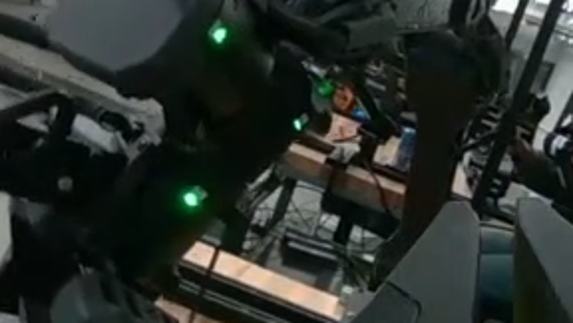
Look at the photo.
What distance is the spot at pixel column 219, row 200 from the camera at?
Options: 31.7 centimetres | 52.2 centimetres
31.7 centimetres
What's the depth to the spot at pixel column 48, row 104?
Options: 29.6 centimetres | 15.4 centimetres
29.6 centimetres
Which of these two is further from the camera: the spot at pixel column 311, row 262, the spot at pixel column 359, row 154?
Options: the spot at pixel column 359, row 154 | the spot at pixel column 311, row 262
the spot at pixel column 311, row 262
I'm wondering how far the spot at pixel column 359, row 154 is from the spot at pixel column 4, row 300.
Options: 159.3 centimetres | 265.6 centimetres | 443.0 centimetres
159.3 centimetres
depth of the spot at pixel column 430, row 320
Options: 24.6 centimetres | 48.1 centimetres | 6.4 centimetres | 12.6 centimetres
6.4 centimetres
Let me know the depth of the spot at pixel column 4, row 300.
Options: 6.5 centimetres | 35.1 centimetres | 20.0 centimetres | 11.4 centimetres
35.1 centimetres
Estimate the camera's range to the spot at pixel column 281, row 238.
Options: 182.2 centimetres | 115.1 centimetres | 288.6 centimetres | 72.7 centimetres
288.6 centimetres
